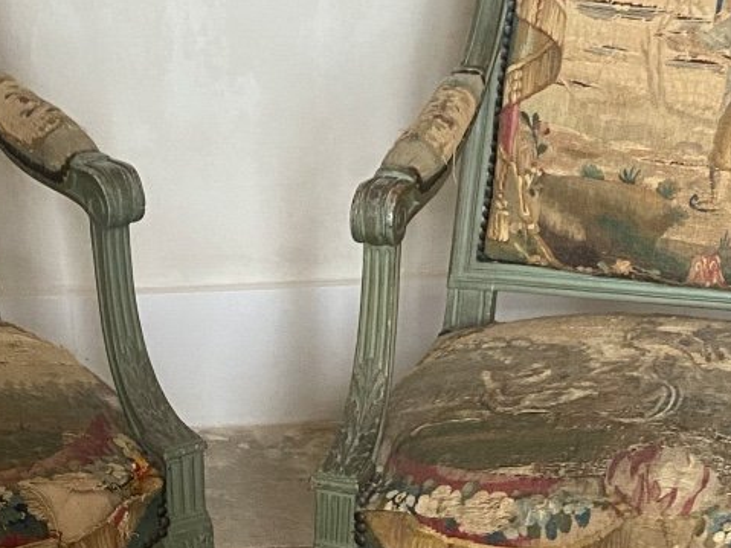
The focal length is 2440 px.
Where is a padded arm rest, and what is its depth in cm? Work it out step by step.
Position in the image: (415, 161)
Endpoints: (363, 241), (475, 74)
Span in the image = sqrt((475 - 363)**2 + (241 - 74)**2) = 201 px
True span ~ 19.5 cm
Distance = focal length * true span / span in the image = 2440 * 19.5 / 201 = 236.7 cm
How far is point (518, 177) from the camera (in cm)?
252.5
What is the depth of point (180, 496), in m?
2.379
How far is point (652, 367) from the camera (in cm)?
238.1
